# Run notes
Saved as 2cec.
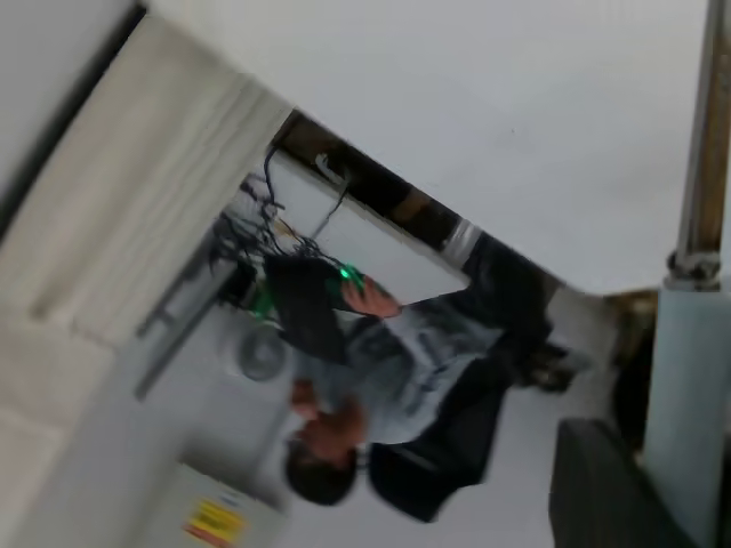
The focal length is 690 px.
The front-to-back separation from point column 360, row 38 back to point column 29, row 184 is 22cm.
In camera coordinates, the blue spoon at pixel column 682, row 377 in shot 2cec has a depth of 11cm.
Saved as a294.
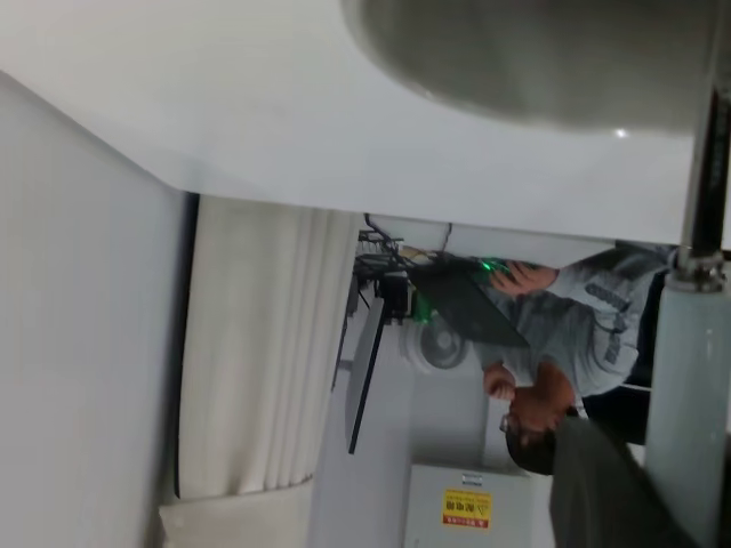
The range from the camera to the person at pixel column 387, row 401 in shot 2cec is 216cm.
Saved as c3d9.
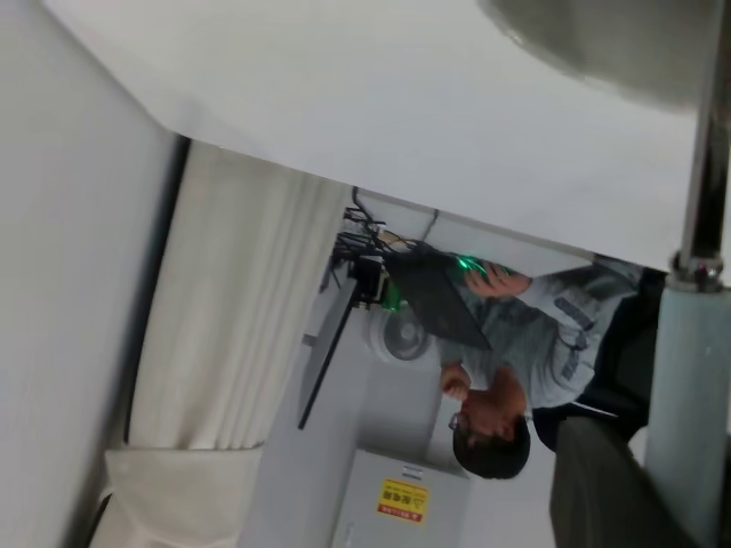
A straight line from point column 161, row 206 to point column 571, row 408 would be 212cm long.
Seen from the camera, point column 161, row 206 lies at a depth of 80cm.
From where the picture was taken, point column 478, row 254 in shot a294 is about 156cm away.
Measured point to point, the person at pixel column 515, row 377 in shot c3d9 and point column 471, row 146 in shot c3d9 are 180cm apart.
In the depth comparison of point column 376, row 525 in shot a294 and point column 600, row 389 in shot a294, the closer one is point column 600, row 389 in shot a294.
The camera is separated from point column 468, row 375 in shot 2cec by 261cm.
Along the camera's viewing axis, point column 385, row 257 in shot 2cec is 143cm out.
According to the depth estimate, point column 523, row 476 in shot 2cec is 331cm from the camera.
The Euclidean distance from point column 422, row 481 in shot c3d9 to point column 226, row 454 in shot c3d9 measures 275cm.
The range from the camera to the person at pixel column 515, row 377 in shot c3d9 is 220cm.
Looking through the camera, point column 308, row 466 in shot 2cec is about 221cm away.
